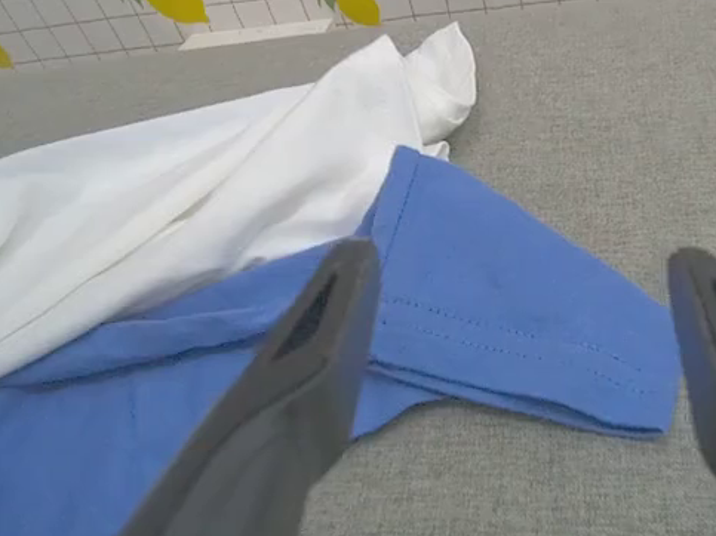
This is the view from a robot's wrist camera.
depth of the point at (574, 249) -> 0.223 m
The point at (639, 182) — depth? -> 0.256 m
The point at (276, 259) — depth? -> 0.264 m
